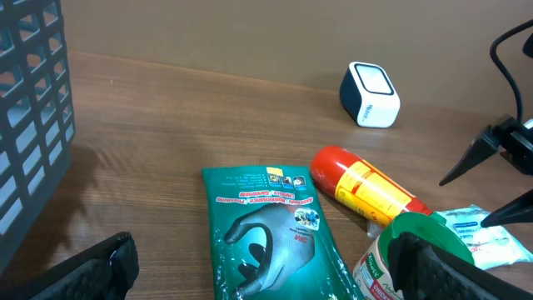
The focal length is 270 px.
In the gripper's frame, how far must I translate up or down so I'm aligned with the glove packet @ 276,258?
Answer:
Down: 12.6 centimetres.
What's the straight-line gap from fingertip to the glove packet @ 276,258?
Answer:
16.7 centimetres.
